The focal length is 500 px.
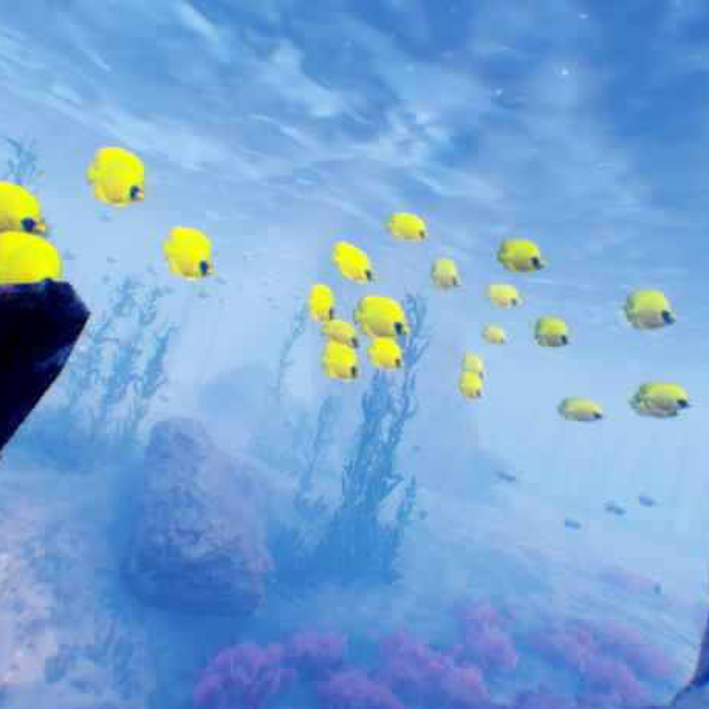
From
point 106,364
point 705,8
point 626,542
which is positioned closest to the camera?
point 705,8

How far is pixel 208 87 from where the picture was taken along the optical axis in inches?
669

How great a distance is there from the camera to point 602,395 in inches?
2492

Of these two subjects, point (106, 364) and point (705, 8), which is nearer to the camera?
point (705, 8)

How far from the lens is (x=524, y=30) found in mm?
10239

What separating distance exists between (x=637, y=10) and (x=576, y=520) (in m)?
14.8

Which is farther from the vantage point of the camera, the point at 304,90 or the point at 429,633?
the point at 304,90

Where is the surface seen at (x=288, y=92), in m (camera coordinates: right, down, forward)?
(-2.13, -8.59, 15.65)

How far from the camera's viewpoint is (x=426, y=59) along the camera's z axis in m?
12.1

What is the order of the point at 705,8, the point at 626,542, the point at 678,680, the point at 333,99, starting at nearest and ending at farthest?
the point at 705,8, the point at 678,680, the point at 333,99, the point at 626,542

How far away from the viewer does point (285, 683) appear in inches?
419

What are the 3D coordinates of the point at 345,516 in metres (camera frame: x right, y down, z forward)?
(-0.27, 5.49, 17.48)

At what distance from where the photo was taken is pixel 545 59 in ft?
35.6

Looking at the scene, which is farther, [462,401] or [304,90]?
[462,401]

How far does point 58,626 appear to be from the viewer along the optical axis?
30.2ft

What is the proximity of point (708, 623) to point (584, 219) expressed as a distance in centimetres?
1459

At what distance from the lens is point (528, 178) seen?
16303mm

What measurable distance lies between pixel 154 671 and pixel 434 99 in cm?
1501

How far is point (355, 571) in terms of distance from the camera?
49.8 ft

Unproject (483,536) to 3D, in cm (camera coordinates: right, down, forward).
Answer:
(544, 752, 2115)

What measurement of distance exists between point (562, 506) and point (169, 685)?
38.4 m

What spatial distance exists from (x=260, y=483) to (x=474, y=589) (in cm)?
756

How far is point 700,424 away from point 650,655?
202 feet
